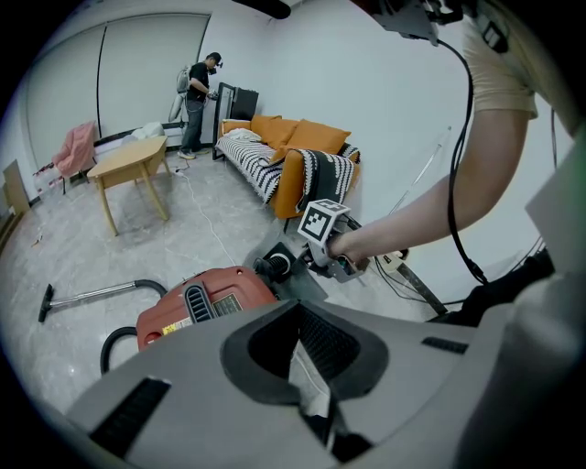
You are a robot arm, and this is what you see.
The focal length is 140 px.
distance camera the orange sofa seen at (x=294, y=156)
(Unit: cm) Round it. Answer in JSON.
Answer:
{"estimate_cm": 62}
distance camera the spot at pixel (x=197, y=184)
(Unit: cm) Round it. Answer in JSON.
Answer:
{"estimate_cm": 118}
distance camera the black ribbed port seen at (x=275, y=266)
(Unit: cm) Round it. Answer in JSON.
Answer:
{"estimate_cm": 33}
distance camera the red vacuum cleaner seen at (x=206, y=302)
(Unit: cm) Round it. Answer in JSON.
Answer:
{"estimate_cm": 16}
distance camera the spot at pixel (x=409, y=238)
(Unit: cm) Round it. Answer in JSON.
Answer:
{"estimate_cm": 18}
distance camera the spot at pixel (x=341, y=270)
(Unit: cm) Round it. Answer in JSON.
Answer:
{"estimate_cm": 26}
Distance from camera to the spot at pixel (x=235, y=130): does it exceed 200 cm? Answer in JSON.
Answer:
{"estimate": false}
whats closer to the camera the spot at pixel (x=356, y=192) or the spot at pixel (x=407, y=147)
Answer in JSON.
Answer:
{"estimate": "spot at pixel (x=407, y=147)"}
